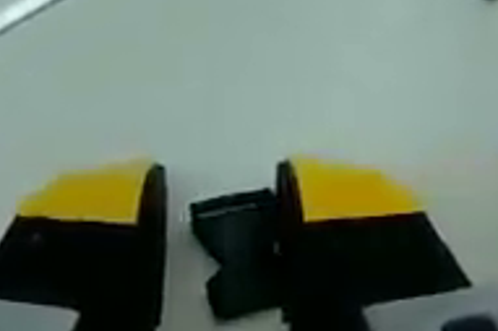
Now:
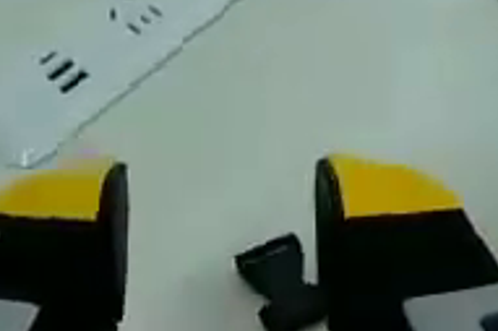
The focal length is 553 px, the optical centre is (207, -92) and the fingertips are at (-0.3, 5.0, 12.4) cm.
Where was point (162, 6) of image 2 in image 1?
out of view
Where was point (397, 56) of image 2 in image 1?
[331, 32]
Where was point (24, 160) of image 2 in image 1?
out of view
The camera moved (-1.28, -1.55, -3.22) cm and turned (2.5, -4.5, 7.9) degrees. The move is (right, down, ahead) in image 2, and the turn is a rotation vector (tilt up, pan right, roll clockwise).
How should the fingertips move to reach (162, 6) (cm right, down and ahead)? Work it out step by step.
Same point in image 1: out of view, so can't triangulate
Estimated depth ≈ 23.9 cm
Right of the camera = (x − centre x) × depth ÷ focal length = (162 − 207) × 23.9 ÷ 553 = -1.9 cm
Down from the camera = (y − centre y) × depth ÷ focal length = (6 − (-92)) × 23.9 ÷ 553 = 4.2 cm
From the fingertips = (right, down, depth) − fingertips = (-1.9, 4.2, 23.9) − (-0.3, 5.0, 12.4) = (-1.6, -0.8, 11.5) cm
Between the fingers? no
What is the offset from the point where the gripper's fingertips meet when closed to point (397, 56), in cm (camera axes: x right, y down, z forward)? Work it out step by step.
Same point in image 1: (331, 32)
Lens distortion: too large to triangulate
Estimated depth ≈ 19.1 cm
Right of the camera ≈ 7.0 cm
Down from the camera ≈ 5.5 cm
From the fingertips = (right, down, depth) − fingertips = (7.0, 5.5, 19.1) − (-0.3, 5.0, 12.4) = (7.3, 0.5, 6.7) cm
Between the fingers? no
